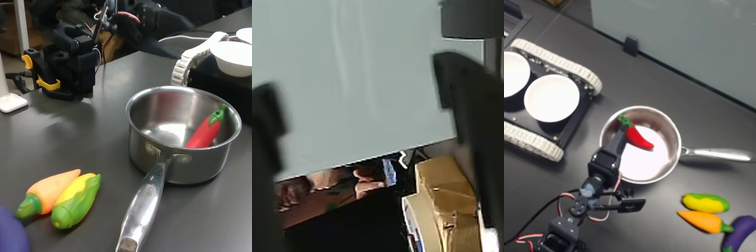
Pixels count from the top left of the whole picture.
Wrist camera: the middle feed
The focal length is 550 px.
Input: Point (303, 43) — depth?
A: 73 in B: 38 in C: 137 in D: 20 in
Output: D: 20 in
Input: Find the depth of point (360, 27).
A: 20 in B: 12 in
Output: A: 20 in
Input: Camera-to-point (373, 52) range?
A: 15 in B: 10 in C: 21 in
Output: C: 21 in
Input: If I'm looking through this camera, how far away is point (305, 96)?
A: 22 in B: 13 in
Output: A: 22 in
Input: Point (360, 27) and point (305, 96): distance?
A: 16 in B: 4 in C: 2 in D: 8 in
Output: B: 4 in
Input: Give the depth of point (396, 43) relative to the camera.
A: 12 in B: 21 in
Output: B: 21 in
